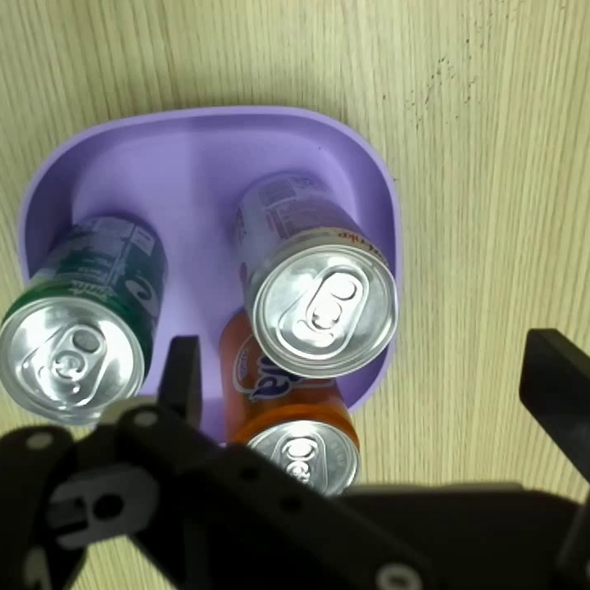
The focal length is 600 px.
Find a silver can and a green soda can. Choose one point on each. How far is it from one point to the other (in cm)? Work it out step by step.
Silver can: pixel (315, 269), depth ≈ 21.2 cm
Green soda can: pixel (74, 341), depth ≈ 21.3 cm
Difference across the image ≈ 8.9 cm
Depth difference = 21.3 - 21.2 = 0.1 cm
Total distance = √(difference across the image² + depth difference²) = √(8.9² + 0.1²) = 8.9 cm
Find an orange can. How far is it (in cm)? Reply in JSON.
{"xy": [286, 408], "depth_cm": 23.8}
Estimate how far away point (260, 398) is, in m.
0.248
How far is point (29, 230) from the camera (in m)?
0.279
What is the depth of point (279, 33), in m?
0.275
